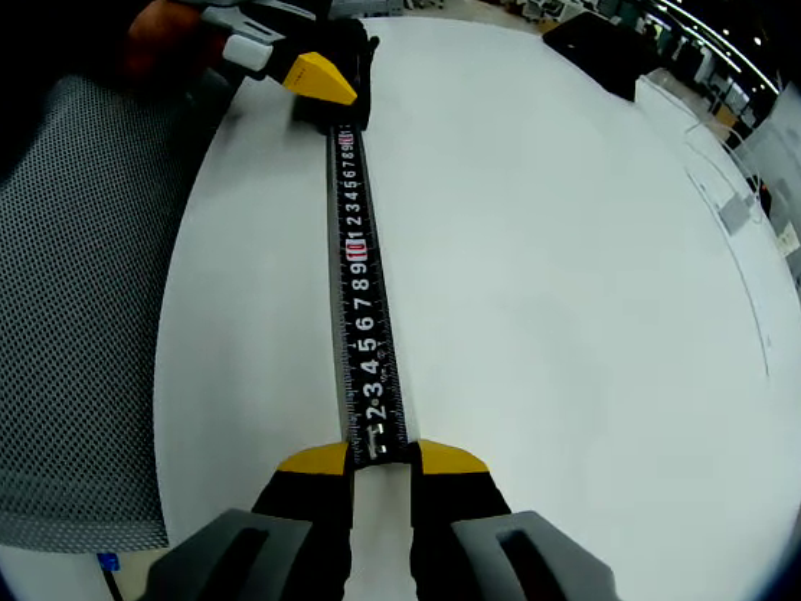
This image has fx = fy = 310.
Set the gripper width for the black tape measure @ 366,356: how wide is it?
23mm.
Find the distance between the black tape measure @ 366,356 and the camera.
129mm.
